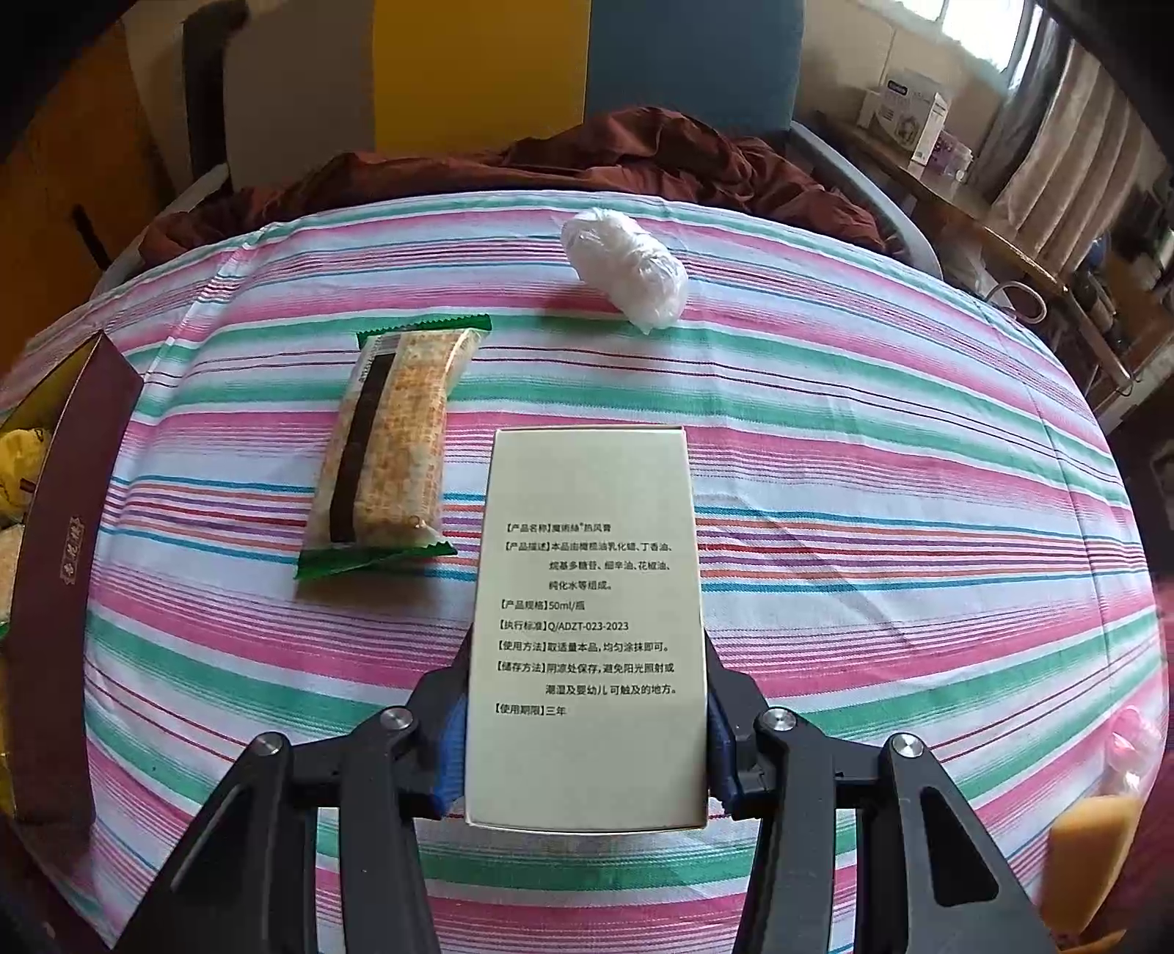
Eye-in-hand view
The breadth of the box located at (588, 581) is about 0.052 m.
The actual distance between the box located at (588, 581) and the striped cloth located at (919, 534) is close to 0.181 m.
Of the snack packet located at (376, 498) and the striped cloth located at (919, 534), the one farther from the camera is the striped cloth.
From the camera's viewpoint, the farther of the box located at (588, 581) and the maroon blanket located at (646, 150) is the maroon blanket.
